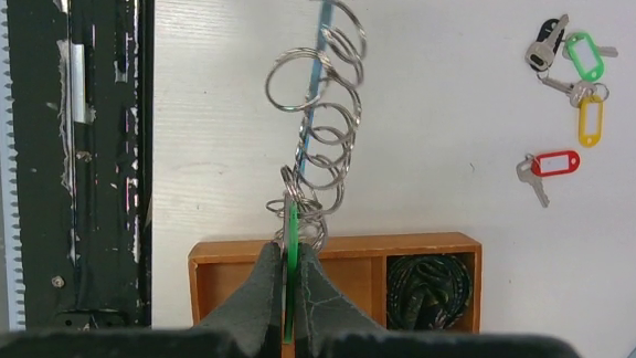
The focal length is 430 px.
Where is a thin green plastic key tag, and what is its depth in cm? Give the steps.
Location: (581, 49)
Opposite edges: (573, 33), (597, 79)
Size in the image = √((597 − 573)² + (79 − 33)²) = 52 px
Physical size ≈ 5.0 cm
Distance = focal length × physical size / size in the image = 430 × 5.0 / 52 = 41.3 cm
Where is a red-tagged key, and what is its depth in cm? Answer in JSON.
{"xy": [557, 162], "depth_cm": 41.7}
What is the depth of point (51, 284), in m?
0.42
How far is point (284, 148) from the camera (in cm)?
40.8
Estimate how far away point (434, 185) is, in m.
0.42
